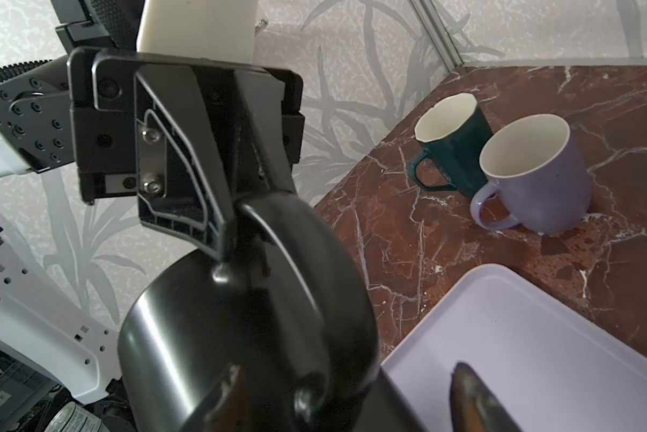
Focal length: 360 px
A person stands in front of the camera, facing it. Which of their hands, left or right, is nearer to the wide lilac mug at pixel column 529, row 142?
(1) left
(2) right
1
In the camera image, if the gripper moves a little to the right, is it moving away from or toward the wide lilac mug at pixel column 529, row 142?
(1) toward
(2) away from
1
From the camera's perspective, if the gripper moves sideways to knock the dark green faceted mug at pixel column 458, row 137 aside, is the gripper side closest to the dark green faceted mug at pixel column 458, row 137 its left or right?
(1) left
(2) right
2
